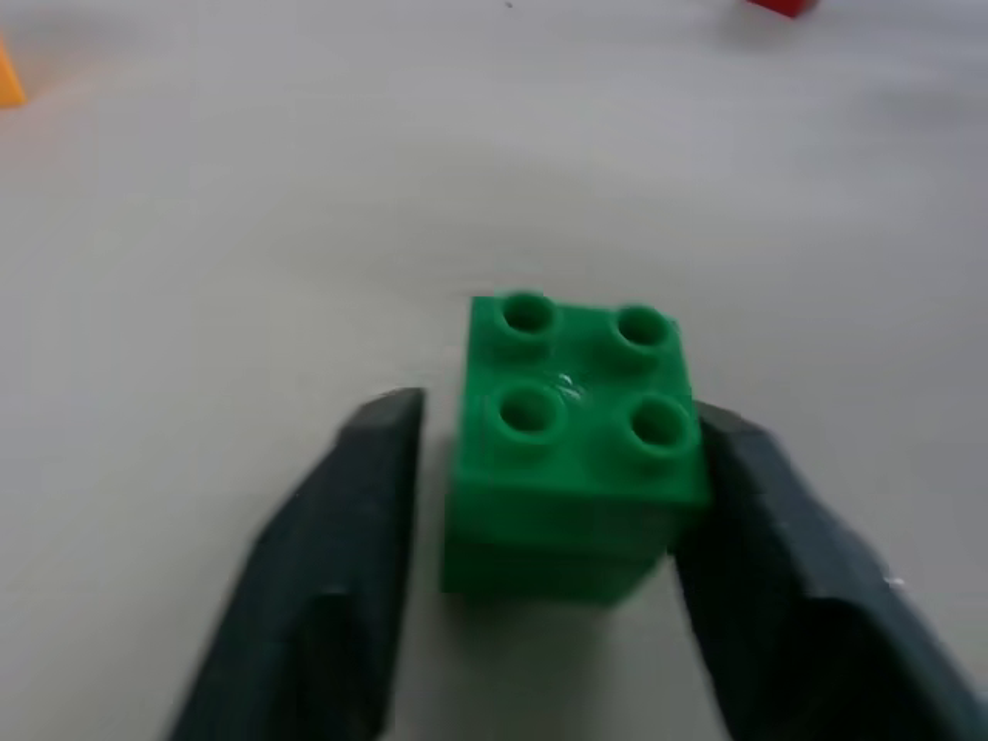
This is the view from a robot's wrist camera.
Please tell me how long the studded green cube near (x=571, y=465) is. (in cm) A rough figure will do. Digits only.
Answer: 4
